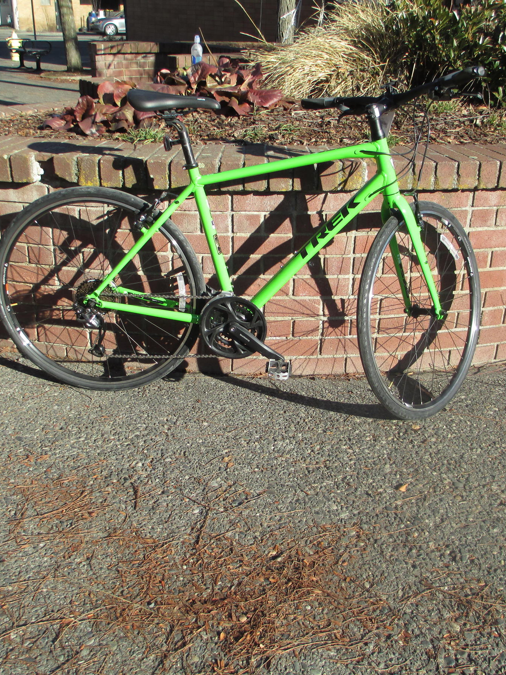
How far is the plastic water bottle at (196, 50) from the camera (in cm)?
584.4
